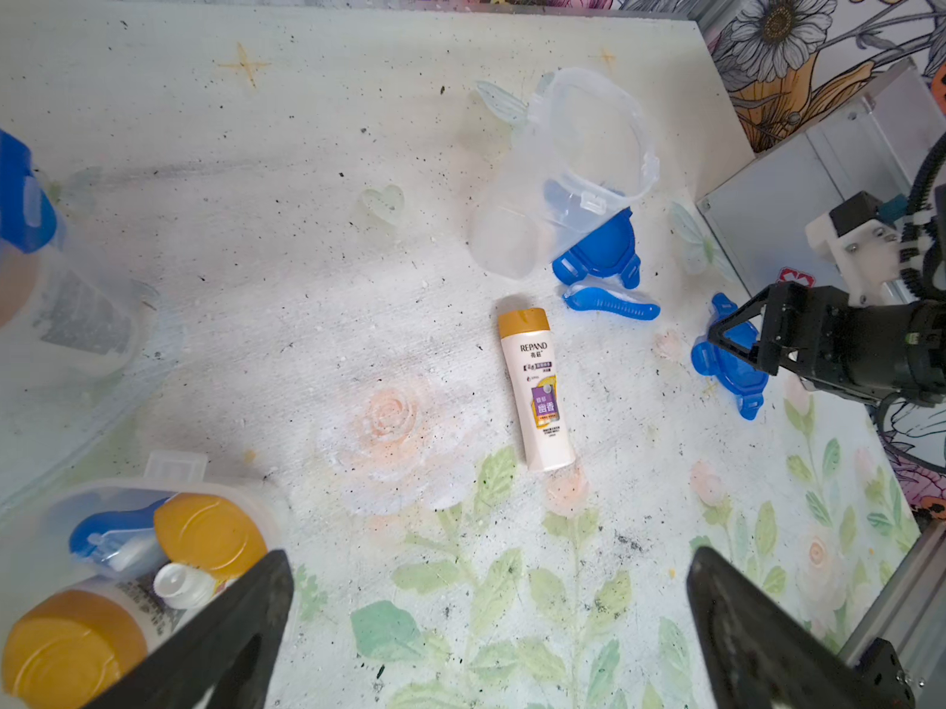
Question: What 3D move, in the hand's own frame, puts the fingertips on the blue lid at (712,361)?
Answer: Right 22.8 cm, down 11.4 cm, forward 30.5 cm.

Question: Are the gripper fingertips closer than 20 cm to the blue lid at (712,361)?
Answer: No.

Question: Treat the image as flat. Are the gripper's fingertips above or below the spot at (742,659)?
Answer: Above.

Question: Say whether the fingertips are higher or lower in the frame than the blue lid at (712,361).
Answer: Lower.

